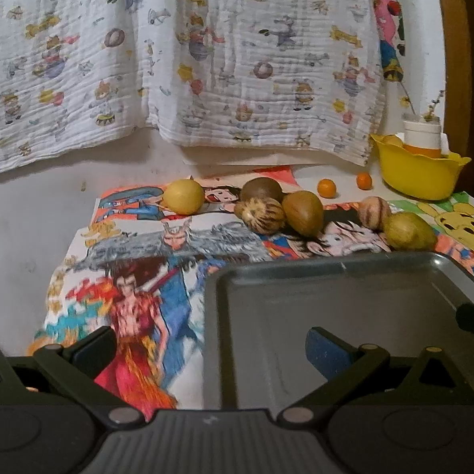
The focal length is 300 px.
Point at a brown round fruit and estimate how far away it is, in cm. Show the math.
Location: (302, 206)
Edges: (298, 191), (311, 237)
Span in the image = √((311 - 298)² + (237 - 191)²) = 48 px
True span ≈ 6.4 cm
Depth = focal length · true span / span in the image = 300 · 6.4 / 48 = 40.0 cm
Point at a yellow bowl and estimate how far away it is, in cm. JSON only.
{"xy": [422, 177], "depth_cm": 43.7}
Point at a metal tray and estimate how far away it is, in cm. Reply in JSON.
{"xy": [398, 301], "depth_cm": 25.8}
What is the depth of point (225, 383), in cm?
19.6
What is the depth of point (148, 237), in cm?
39.5
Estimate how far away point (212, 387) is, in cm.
18.5
